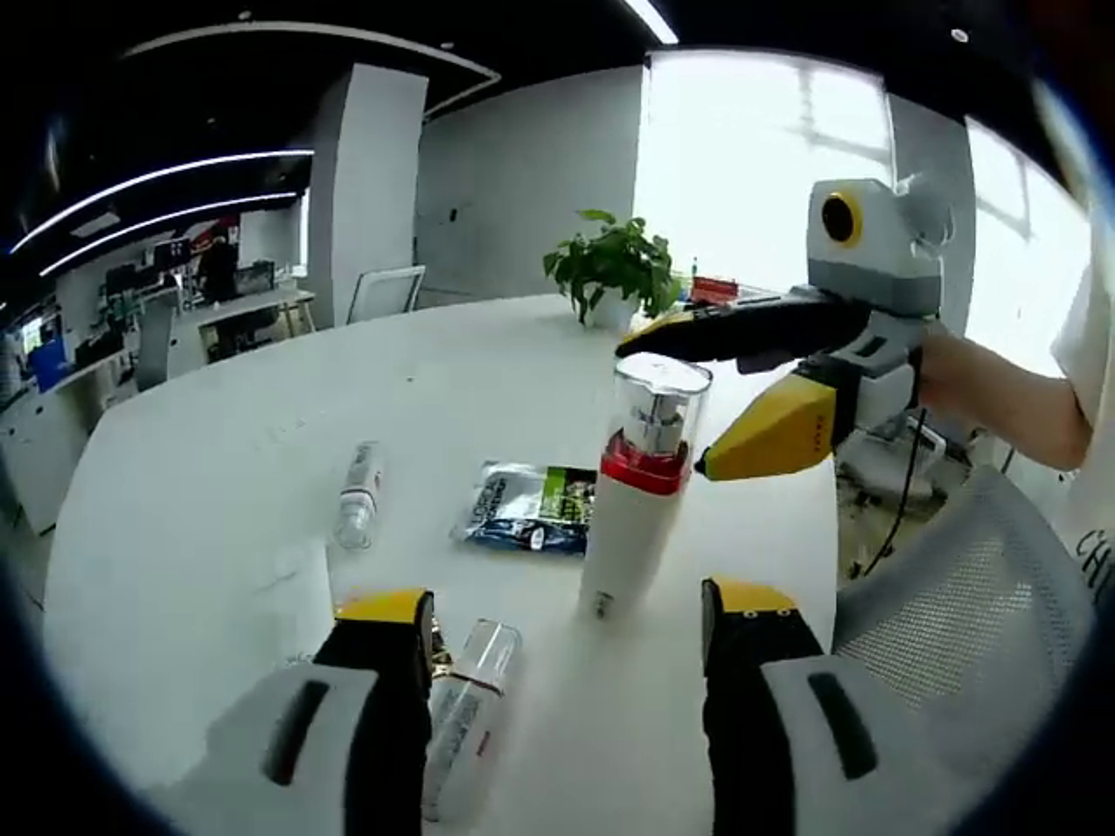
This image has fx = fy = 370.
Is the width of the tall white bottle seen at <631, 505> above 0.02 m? Yep.
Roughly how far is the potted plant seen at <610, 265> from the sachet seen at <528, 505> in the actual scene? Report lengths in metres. 0.75
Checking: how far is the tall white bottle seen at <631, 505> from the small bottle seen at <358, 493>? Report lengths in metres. 0.22
